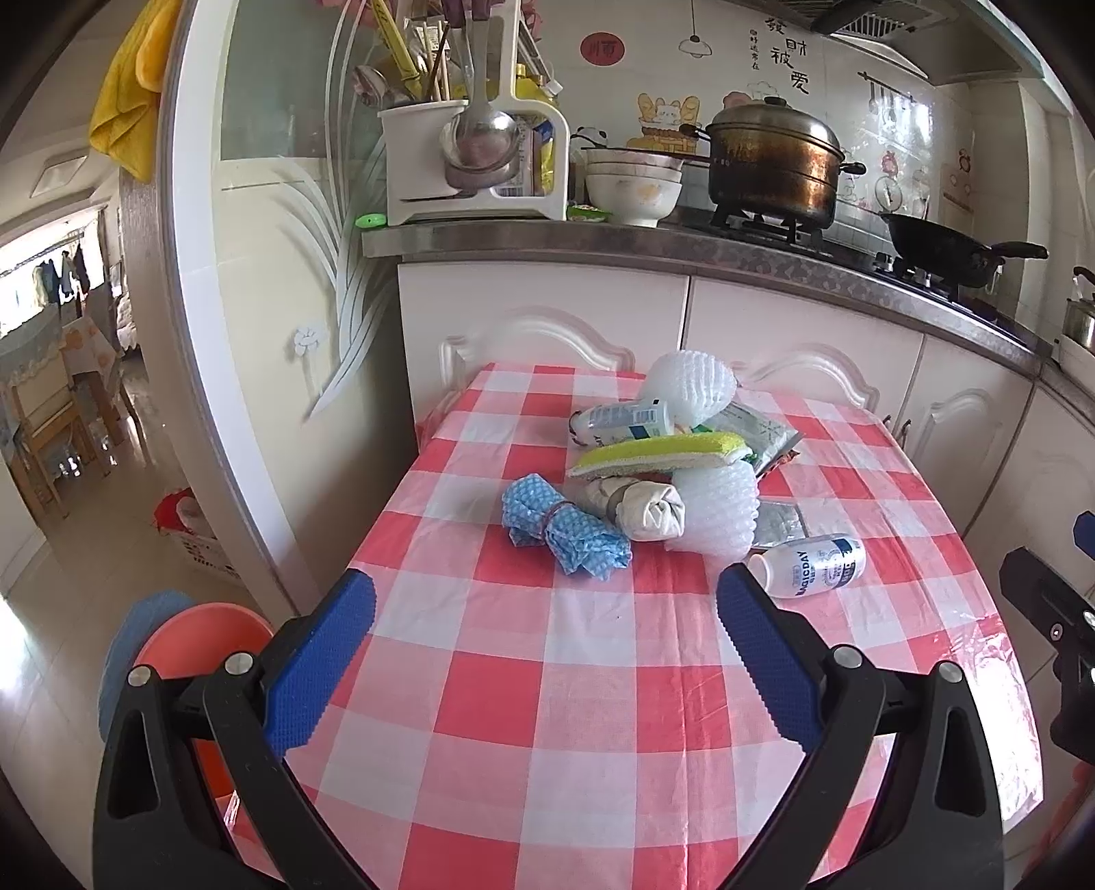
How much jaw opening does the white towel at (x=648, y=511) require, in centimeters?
3.8
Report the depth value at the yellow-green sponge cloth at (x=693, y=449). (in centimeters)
27.0
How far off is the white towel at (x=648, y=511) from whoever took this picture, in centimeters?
25.2
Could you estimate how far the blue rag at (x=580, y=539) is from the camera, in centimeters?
26.8
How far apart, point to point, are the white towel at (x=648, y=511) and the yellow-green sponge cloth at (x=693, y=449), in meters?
0.055
